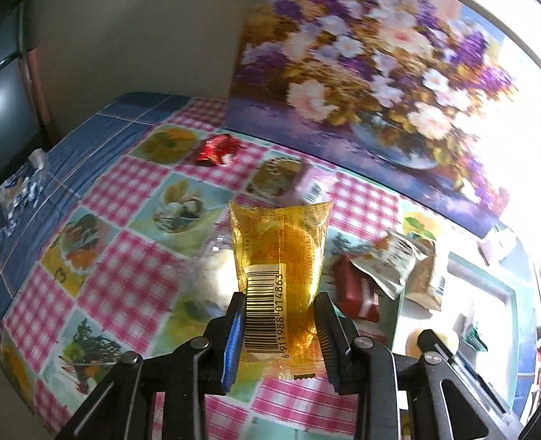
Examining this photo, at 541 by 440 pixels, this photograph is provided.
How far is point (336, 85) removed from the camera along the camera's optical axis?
12.80 inches

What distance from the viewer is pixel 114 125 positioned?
442 millimetres

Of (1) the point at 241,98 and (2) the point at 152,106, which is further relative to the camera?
(2) the point at 152,106

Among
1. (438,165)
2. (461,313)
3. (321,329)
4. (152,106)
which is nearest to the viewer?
(321,329)

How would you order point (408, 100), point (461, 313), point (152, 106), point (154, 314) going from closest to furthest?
1. point (154, 314)
2. point (461, 313)
3. point (408, 100)
4. point (152, 106)

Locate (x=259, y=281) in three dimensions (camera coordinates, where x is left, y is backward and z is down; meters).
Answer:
(0.006, -0.112, 0.030)

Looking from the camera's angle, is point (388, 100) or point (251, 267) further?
point (388, 100)

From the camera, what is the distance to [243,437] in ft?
0.495

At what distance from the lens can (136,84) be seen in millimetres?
551

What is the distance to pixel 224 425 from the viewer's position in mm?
158

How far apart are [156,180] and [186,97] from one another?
316mm

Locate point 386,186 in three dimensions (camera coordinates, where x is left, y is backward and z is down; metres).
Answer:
(-0.208, -0.385, -0.064)

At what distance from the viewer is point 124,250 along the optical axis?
0.855 feet

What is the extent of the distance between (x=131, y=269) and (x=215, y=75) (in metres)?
0.466

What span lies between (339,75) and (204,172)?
26.7cm

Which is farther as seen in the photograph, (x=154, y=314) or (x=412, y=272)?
(x=412, y=272)

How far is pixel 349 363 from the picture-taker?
6.5 cm

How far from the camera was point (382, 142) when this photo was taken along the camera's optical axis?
34.7cm

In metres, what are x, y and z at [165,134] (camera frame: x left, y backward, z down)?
(0.209, -0.415, -0.173)

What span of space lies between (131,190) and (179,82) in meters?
0.371

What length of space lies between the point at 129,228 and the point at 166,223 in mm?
56

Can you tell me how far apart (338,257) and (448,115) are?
300mm

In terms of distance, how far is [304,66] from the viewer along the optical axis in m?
0.324
